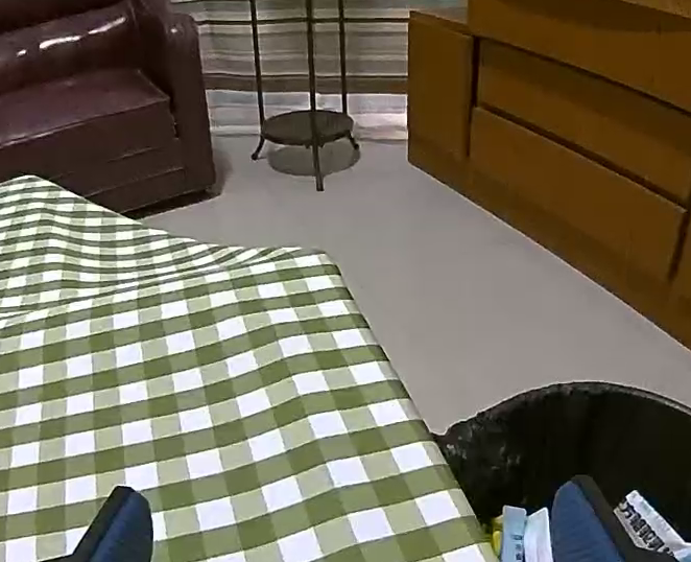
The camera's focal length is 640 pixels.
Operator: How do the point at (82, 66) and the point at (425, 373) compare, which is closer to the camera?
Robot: The point at (425, 373)
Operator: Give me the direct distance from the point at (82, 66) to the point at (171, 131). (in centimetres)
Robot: 46 cm
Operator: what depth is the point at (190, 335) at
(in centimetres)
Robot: 33 cm
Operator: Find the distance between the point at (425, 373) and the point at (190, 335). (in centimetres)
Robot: 88 cm
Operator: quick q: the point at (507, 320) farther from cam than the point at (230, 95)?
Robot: No
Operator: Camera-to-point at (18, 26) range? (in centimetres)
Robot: 177 cm
